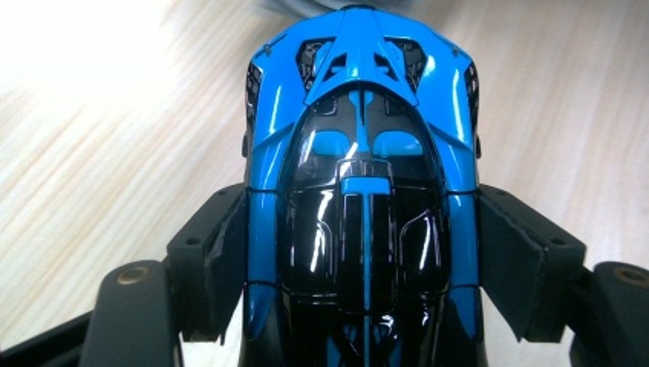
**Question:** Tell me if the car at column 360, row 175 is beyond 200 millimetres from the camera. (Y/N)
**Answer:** N

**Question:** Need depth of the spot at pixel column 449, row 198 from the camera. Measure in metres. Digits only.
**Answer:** 0.081

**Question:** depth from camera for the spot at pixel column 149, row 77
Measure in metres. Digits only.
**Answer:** 0.200

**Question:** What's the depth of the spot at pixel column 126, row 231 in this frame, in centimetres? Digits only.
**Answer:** 16.9

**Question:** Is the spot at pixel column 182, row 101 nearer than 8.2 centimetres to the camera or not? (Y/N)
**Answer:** N

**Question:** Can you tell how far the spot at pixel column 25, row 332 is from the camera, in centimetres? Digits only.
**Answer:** 15.4

